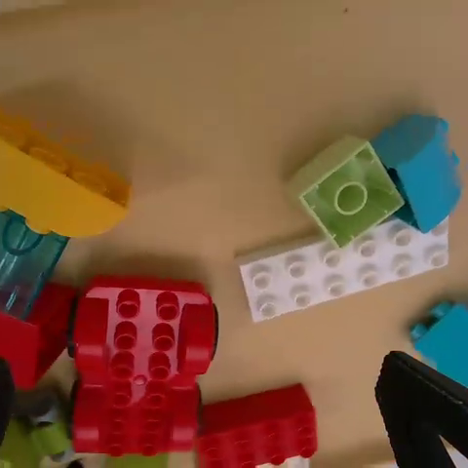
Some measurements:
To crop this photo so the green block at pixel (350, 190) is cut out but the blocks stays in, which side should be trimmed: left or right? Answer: right
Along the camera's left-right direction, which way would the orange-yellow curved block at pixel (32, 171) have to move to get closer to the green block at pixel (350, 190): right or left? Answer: right
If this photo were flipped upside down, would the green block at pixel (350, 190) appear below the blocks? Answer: yes
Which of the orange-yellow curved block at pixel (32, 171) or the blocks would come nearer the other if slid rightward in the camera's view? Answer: the orange-yellow curved block
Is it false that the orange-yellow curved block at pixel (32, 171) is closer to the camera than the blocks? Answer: no
